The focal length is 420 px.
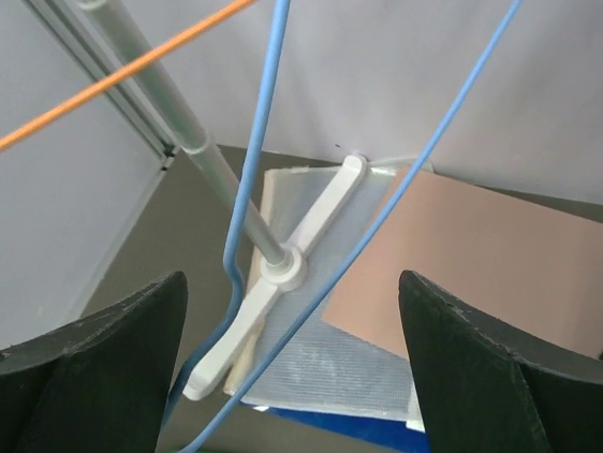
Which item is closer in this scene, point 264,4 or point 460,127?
point 264,4

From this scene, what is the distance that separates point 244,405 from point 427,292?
0.42 metres

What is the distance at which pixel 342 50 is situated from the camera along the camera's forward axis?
0.44 m

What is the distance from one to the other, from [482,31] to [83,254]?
2.080 feet

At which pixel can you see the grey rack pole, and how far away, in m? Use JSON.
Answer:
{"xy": [190, 139], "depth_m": 0.320}

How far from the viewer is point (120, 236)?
0.69 m

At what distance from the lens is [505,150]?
18.83 inches

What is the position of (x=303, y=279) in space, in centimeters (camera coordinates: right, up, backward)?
(0.2, -6.7, -53.4)

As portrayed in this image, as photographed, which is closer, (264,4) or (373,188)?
(264,4)

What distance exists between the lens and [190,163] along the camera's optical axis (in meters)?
0.70

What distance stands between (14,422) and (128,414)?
1.68 inches

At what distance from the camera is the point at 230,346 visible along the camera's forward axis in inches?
19.58

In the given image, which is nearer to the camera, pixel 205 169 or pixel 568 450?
pixel 568 450

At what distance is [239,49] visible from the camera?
0.49 meters

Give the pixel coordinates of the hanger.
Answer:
[262, 100]

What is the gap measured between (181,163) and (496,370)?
2.235 feet

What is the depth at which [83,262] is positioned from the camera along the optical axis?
676 mm

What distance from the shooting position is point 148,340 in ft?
0.36

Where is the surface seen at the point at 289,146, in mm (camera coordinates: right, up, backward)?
(-18, 120, -630)
